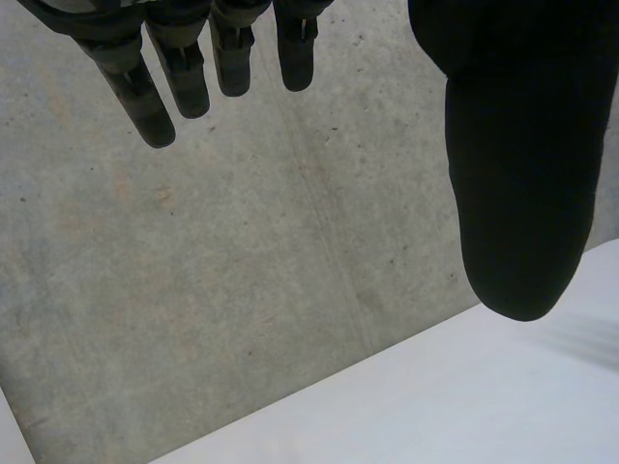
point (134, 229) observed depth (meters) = 0.620
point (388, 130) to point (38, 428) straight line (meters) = 0.780
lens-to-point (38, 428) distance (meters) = 0.592
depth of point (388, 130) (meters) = 0.728
